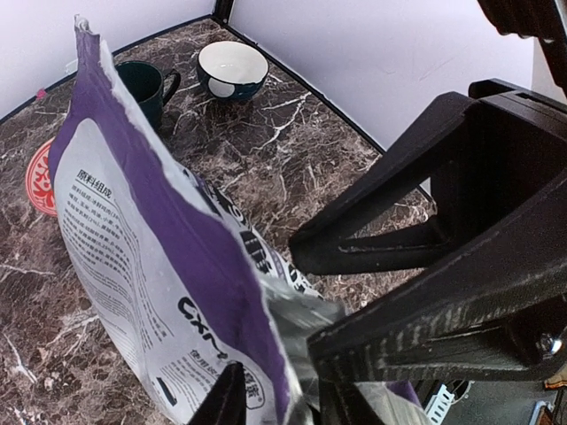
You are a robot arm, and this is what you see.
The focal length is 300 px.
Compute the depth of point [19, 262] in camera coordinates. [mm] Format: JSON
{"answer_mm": 282}
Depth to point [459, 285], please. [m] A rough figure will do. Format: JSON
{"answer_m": 0.05}
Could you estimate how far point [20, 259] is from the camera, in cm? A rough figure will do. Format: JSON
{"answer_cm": 28}
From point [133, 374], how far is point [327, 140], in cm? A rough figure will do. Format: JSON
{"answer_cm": 45}
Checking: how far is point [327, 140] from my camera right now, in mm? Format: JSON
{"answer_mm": 501}
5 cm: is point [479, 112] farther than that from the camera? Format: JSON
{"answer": true}
